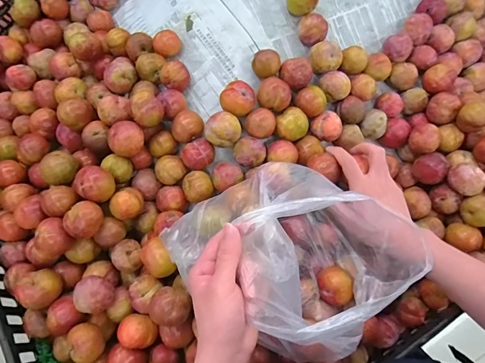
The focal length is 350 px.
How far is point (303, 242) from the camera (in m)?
0.339
